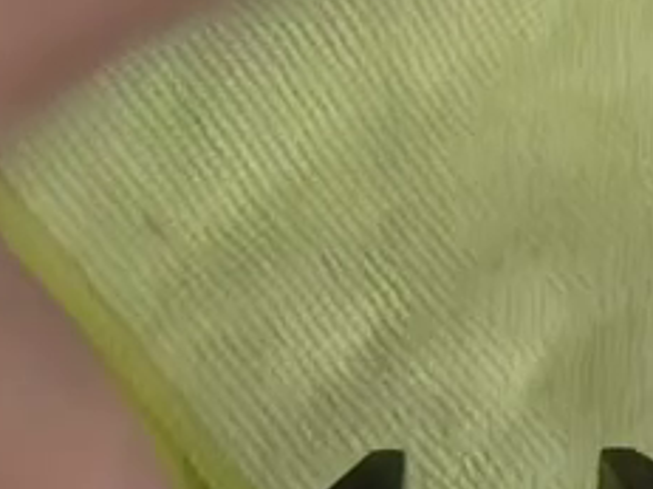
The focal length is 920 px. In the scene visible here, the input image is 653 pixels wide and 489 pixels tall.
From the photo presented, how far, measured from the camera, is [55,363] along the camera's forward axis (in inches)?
5.43

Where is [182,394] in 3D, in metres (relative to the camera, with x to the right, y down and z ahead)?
(-0.020, 0.021, 0.128)

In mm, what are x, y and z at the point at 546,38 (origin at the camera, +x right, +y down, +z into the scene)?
(36, -33, 147)

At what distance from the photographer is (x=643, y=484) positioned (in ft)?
0.29

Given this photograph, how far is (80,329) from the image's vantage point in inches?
5.49

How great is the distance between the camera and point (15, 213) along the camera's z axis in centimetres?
13.6

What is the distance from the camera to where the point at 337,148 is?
0.14 metres

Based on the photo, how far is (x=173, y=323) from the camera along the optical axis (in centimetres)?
13.1

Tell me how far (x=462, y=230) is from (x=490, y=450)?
1.31 inches

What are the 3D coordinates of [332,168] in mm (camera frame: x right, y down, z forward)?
(1, -11, 140)

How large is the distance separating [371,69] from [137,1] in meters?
0.04

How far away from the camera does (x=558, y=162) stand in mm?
142

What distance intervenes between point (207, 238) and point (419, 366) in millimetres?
36

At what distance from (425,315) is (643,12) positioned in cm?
6.3

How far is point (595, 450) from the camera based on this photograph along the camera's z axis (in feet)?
0.42

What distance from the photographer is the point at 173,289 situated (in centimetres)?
13.3

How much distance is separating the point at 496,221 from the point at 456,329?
0.060 feet

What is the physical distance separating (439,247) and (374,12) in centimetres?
3.9
